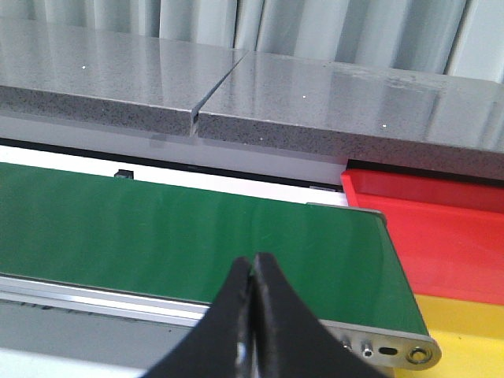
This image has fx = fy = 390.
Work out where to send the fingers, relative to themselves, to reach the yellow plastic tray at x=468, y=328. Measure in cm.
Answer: 18.6 cm to the right / 17.0 cm down / 17.7 cm forward
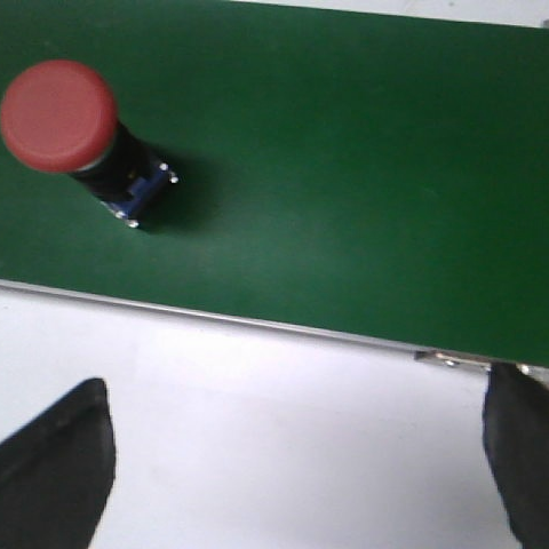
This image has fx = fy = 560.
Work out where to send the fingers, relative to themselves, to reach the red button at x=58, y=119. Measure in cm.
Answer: 7.6 cm to the left / 5.0 cm up / 8.3 cm forward
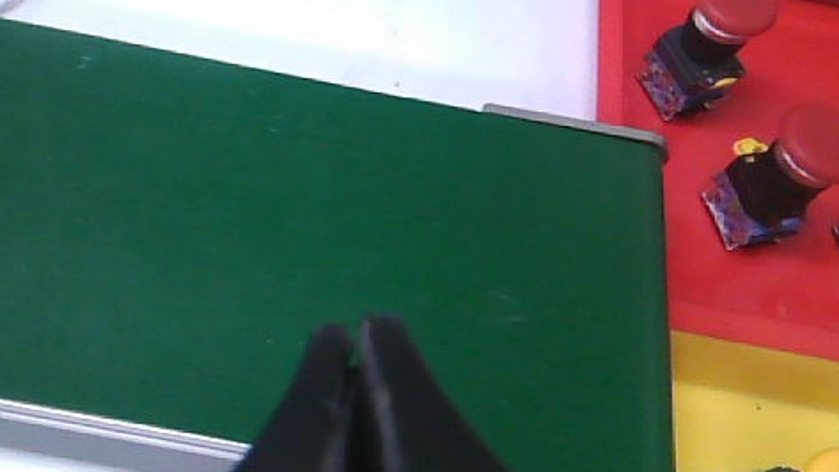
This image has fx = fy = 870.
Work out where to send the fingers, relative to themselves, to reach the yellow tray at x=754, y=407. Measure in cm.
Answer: 16.8 cm to the right / 16.2 cm down / 21.6 cm forward
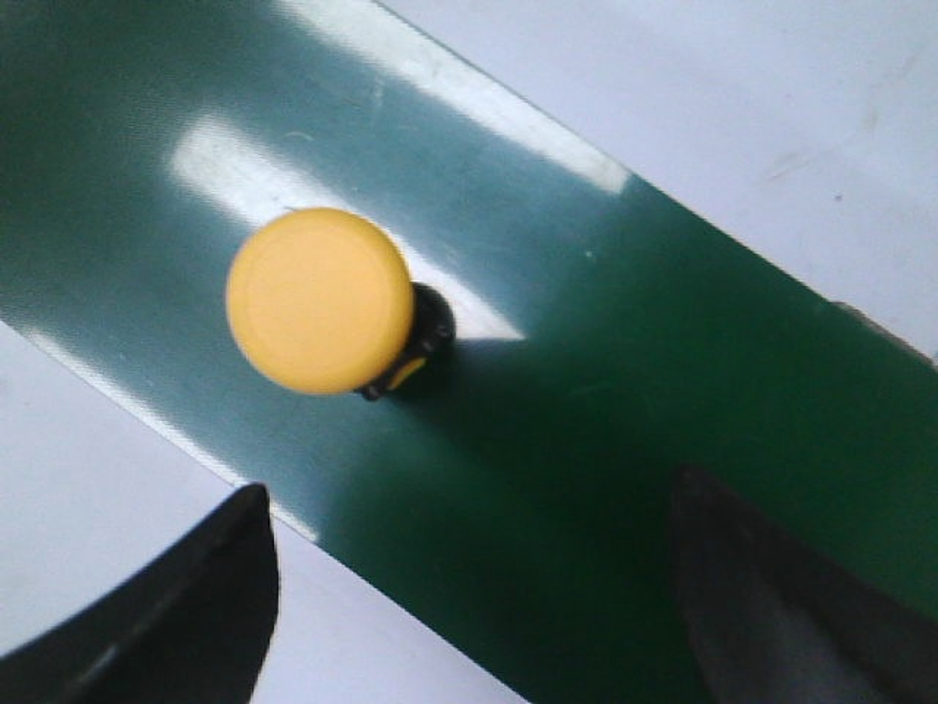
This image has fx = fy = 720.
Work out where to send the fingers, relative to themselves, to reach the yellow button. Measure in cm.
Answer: 2.7 cm to the left / 3.5 cm up / 1.8 cm forward
